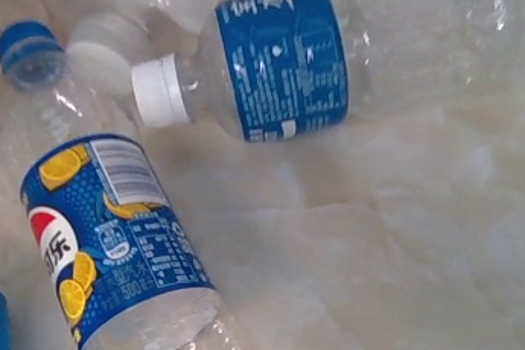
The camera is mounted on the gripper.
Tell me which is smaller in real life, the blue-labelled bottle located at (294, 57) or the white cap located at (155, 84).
white cap
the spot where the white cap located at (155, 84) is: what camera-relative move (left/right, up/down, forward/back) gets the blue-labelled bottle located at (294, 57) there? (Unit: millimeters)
57 to the left / 5 down / 23 forward
